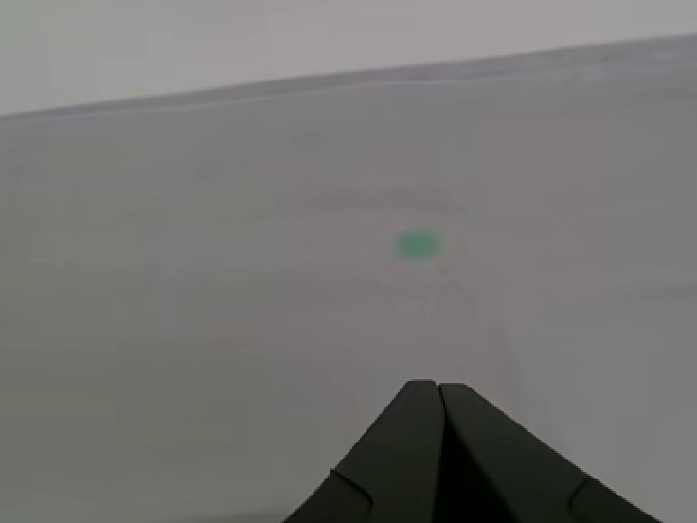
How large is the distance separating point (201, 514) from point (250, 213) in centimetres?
22.1

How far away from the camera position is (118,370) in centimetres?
47.9

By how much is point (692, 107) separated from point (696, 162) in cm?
5.8

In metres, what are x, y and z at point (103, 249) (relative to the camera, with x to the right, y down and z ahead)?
(-0.180, -0.009, 0.542)

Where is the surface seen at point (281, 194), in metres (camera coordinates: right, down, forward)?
(-0.050, -0.050, 0.552)

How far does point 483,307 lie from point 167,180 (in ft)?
0.874

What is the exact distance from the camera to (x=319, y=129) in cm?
58.6

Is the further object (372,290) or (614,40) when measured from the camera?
(614,40)

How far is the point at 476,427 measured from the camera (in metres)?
0.086

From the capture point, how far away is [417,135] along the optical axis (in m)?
0.571

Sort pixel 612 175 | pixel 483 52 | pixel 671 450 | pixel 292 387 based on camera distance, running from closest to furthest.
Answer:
1. pixel 671 450
2. pixel 292 387
3. pixel 612 175
4. pixel 483 52

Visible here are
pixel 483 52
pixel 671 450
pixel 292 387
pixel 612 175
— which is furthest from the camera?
pixel 483 52

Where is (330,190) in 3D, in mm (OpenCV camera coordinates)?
(-13, -52, 548)

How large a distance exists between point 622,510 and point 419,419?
0.030 meters

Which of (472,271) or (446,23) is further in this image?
(446,23)

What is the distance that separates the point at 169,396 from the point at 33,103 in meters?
0.297

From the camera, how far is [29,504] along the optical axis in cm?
43.3

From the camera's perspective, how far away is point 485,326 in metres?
0.465

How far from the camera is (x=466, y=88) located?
1.954 ft

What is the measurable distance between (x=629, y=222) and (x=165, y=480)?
1.134 ft

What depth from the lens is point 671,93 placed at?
1.857ft

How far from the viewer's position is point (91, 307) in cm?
51.3
